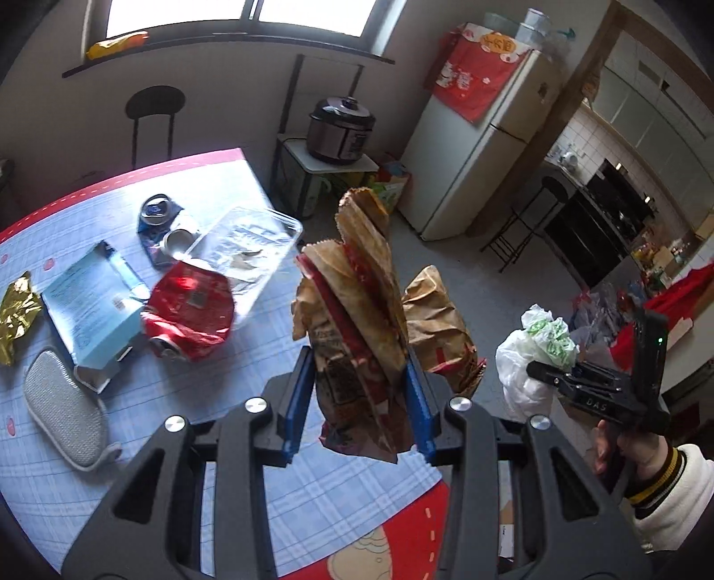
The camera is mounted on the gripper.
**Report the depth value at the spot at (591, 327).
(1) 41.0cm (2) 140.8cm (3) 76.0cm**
2

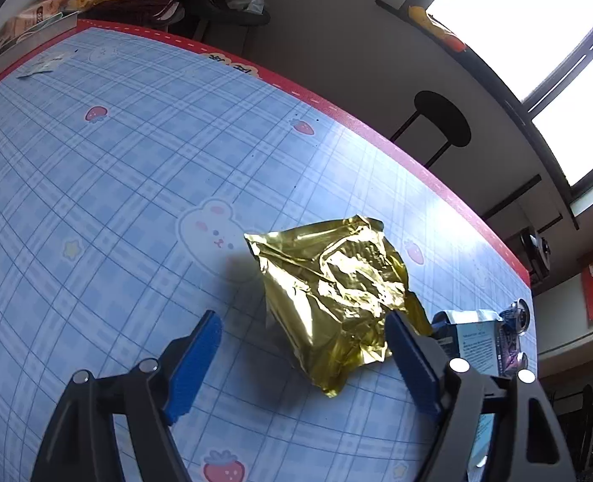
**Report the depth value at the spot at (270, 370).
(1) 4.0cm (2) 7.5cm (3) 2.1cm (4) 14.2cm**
4

